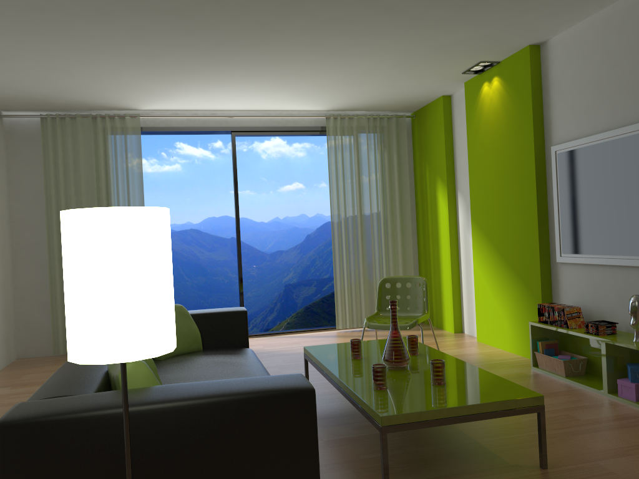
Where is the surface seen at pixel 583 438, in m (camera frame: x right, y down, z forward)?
(1.40, 1.06, 2.95)

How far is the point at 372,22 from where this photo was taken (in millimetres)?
3900

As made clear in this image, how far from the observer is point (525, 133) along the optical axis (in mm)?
4659

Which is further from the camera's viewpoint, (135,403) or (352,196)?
(352,196)

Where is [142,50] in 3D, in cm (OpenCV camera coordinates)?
(-135, -145, 423)

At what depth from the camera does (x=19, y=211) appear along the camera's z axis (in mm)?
5940

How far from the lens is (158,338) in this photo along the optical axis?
1.46 meters

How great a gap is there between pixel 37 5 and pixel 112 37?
629mm

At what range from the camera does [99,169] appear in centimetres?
600

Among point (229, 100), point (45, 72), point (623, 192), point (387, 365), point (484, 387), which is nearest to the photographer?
point (484, 387)

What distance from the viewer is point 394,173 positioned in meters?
6.80

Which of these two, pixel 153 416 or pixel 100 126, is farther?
pixel 100 126

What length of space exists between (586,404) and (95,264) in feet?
10.6

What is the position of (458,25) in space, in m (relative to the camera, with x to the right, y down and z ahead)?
(1.02, -1.57, 4.04)

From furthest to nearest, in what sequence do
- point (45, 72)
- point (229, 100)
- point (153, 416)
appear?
point (229, 100)
point (45, 72)
point (153, 416)

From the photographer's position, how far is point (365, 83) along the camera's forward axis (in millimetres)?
5459

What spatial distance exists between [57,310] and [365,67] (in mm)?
4050

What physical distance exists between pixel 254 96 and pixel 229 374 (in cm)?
340

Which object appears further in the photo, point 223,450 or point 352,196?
point 352,196

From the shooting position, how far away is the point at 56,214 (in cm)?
591

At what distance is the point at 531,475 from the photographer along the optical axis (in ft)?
8.32

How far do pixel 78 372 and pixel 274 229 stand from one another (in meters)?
10.5

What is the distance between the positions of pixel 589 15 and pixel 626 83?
2.09 ft
